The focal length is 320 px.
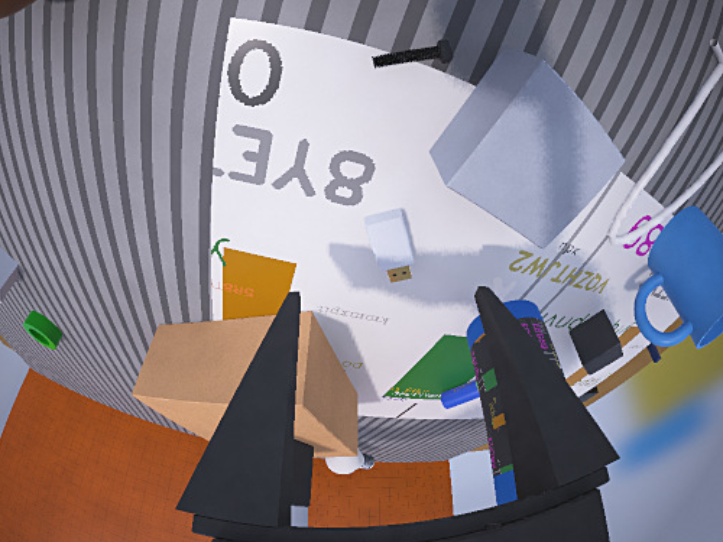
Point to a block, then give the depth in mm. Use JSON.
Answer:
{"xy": [596, 343], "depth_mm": 214}

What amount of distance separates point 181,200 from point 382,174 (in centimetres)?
9.9

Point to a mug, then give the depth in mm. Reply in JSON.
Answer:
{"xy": [680, 281], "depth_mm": 144}

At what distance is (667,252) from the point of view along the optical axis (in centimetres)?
15.6

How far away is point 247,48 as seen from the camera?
9.1 cm

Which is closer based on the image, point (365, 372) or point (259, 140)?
point (259, 140)

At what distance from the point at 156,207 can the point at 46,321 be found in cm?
27.1

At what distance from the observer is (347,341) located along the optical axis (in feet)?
0.752

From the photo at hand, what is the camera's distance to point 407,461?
607 mm

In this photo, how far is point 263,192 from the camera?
5.43 inches

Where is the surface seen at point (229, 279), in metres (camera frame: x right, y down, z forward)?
(-0.079, 0.006, 0.180)

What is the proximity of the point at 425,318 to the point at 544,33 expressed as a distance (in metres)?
0.177

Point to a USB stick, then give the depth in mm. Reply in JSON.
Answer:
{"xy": [391, 243], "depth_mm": 152}

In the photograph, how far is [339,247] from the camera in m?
0.164

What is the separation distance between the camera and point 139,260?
0.168 meters

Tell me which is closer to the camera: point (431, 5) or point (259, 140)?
point (431, 5)

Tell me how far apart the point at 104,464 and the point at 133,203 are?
57.8cm

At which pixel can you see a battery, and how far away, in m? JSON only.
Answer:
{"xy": [460, 395], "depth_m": 0.287}

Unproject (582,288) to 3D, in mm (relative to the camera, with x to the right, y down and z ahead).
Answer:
(163, 16, 199)

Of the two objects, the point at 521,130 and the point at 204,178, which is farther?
the point at 204,178

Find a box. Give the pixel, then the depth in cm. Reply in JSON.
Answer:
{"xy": [527, 148], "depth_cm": 9.4}

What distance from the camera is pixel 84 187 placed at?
12.6 cm

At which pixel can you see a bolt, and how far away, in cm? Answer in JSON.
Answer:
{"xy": [417, 54], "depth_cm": 9.2}
